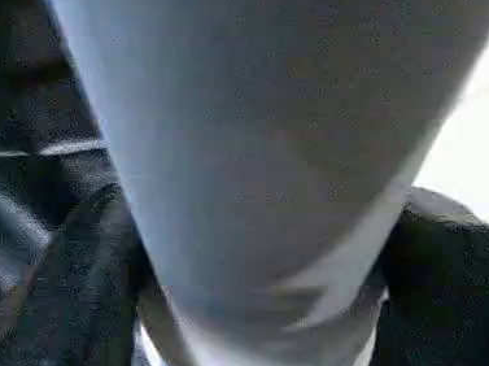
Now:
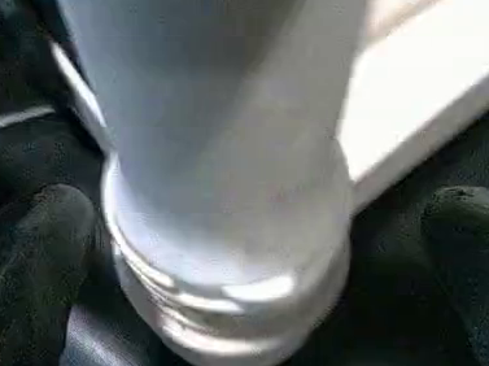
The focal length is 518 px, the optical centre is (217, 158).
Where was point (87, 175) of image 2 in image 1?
hidden
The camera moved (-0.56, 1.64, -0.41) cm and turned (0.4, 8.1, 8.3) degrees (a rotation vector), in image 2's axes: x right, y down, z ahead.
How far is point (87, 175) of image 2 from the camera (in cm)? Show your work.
Same point in image 1: hidden, so can't triangulate
Depth ≈ 16.7 cm
